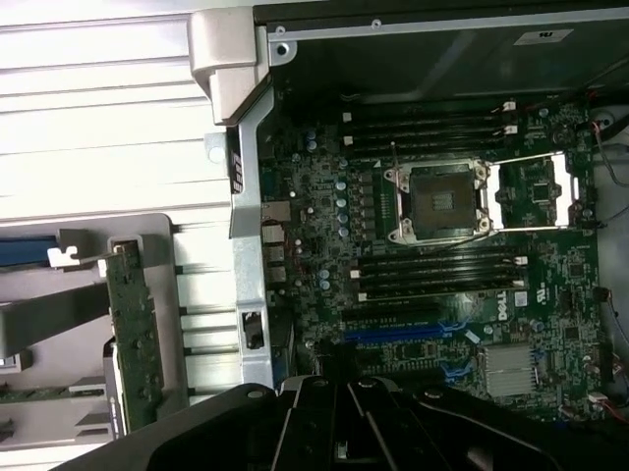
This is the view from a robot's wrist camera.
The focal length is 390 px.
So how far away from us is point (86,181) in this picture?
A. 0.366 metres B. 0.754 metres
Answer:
A
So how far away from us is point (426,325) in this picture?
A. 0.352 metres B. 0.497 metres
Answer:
A
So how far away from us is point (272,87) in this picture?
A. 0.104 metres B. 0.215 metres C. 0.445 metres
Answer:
B
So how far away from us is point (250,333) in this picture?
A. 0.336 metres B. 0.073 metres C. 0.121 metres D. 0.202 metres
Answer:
D
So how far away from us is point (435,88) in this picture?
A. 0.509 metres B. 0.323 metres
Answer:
B
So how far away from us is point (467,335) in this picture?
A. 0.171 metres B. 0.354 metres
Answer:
B
